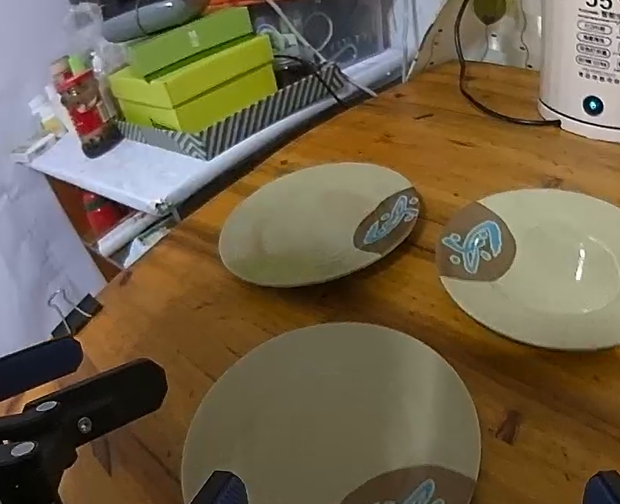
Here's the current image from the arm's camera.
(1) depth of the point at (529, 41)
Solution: 55.6 centimeters or so.
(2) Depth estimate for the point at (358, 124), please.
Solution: Estimated at 51.2 centimeters.
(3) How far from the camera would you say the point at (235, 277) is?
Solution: The camera is 35.1 centimeters from the point at (235, 277).
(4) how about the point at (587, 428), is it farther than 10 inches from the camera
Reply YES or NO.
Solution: NO
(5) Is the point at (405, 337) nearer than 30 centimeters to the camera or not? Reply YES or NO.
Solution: YES
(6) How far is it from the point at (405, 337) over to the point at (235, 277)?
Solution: My estimate is 15.2 centimeters.
